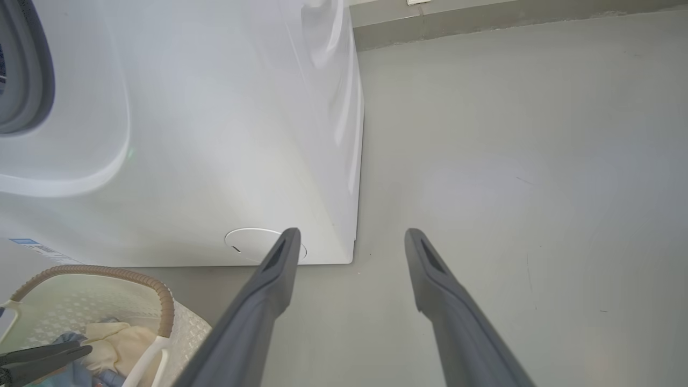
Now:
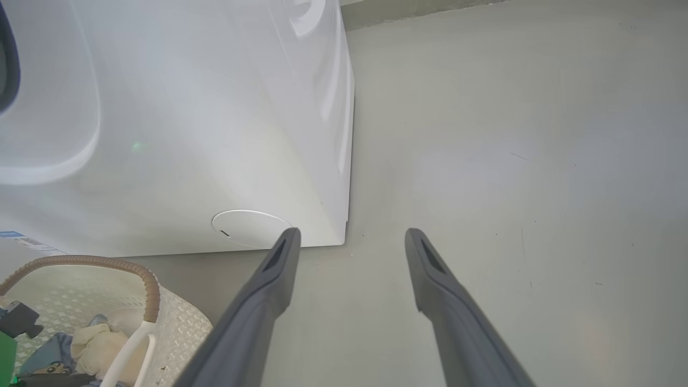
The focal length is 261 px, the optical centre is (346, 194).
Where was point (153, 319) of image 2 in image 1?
[167, 334]
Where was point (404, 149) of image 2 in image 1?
[411, 169]
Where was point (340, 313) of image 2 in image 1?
[346, 332]
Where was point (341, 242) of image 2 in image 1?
[348, 260]
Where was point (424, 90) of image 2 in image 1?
[432, 111]
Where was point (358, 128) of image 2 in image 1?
[367, 147]
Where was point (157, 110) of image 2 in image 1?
[184, 136]
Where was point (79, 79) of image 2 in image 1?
[112, 104]
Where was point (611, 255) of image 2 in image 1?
[616, 282]
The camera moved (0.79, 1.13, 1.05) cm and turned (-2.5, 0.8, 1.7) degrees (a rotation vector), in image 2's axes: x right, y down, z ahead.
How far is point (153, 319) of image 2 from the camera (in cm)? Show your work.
Match in image 1: (167, 334)
Lens distortion: too large to triangulate
Depth by eye ≈ 23.5 cm
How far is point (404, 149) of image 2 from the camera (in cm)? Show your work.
Match in image 1: (411, 169)
Lens distortion: small
With the camera's turn undone = (411, 169) rotated by (2.5, -0.8, -1.7) degrees = (407, 156)
Shift in y = 156 - 149 = 7 px, too small to triangulate
Depth by eye ≈ 47.0 cm
